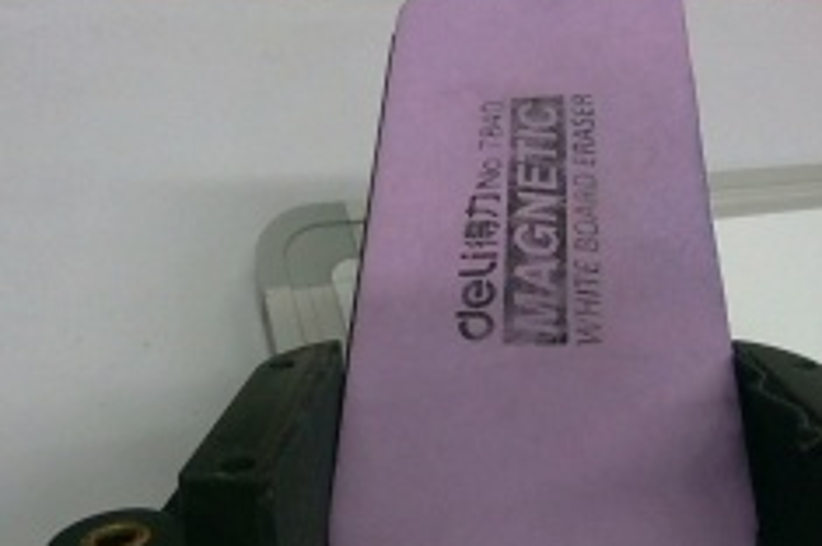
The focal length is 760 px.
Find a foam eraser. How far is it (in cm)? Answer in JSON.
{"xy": [540, 484], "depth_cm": 9.0}
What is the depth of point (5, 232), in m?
0.185
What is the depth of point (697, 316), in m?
0.098
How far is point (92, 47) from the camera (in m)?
0.225
